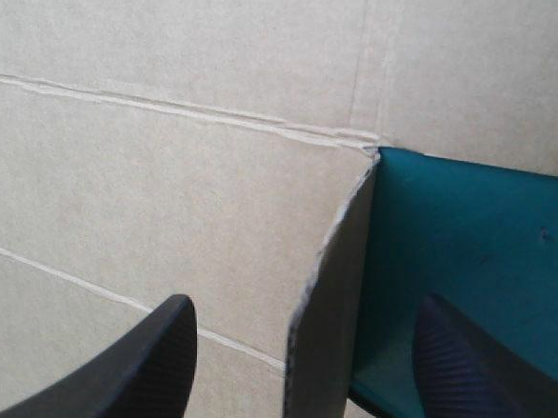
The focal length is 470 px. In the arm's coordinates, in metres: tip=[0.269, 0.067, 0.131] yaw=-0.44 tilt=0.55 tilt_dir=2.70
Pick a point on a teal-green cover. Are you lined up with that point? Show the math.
Teal-green cover: at (502, 241)
Spot straight below the gripper: (381, 252)
Gap right in the image ≈ 0.037 m
Gap up in the image ≈ 0.013 m
Image right, in the arm's axes = (cos(yaw), sin(yaw)) = (cos(-0.44), sin(-0.44)) = (0.905, -0.426)
Image up, in the arm's axes = (-sin(yaw), cos(yaw)) = (0.426, 0.905)
Move = gap right · image right + gap up · image up = 0.037 · (0.905, -0.426) + 0.013 · (0.426, 0.905) = (0.039, -0.004) m
New position = tip + move = (0.269, 0.067) + (0.039, -0.004) = (0.308, 0.063) m
Length of the move = √(0.039² + (-0.004)²) = 0.039 m
Lined up (within 0.02 m)? 0.039 ≥ 0.02, so no
